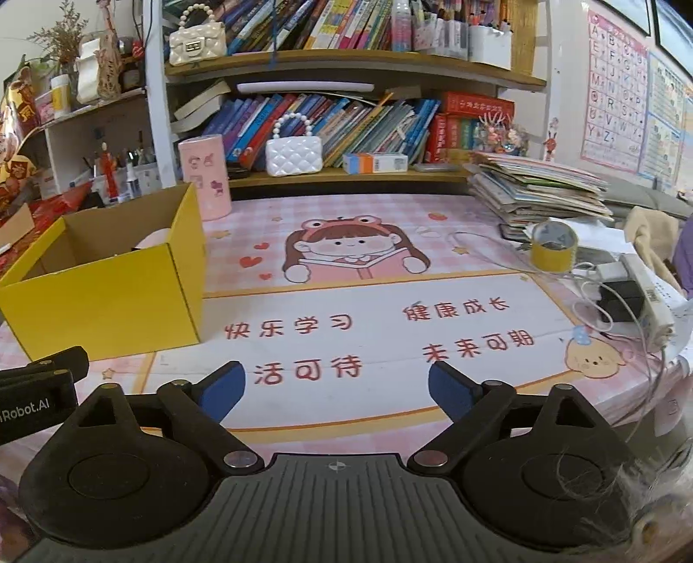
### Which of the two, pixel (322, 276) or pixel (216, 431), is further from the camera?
Pixel (322, 276) is deeper.

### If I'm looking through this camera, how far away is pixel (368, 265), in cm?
The depth is 43.8 cm.

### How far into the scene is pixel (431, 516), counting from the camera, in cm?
Its depth is about 4.1 cm.

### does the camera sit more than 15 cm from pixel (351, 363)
Yes

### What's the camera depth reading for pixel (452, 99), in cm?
67.8 cm or so.

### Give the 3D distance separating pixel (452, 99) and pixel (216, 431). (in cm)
It's about 86.0 cm.

